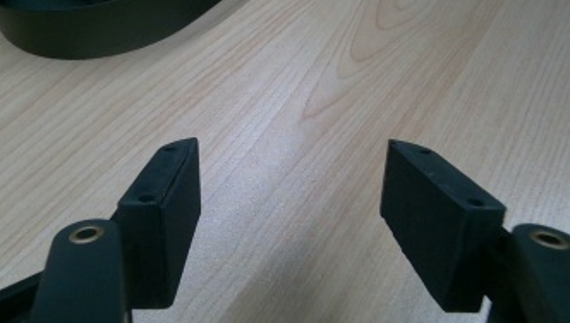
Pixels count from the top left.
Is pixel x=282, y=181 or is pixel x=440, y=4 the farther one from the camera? Pixel x=440, y=4
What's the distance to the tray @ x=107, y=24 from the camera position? 0.18 m
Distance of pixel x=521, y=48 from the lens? 0.19 m
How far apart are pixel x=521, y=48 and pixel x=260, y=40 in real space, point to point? 0.13 m
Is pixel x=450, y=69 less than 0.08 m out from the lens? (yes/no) No
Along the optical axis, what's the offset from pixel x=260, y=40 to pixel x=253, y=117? -0.03 m
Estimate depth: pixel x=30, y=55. 0.20 m
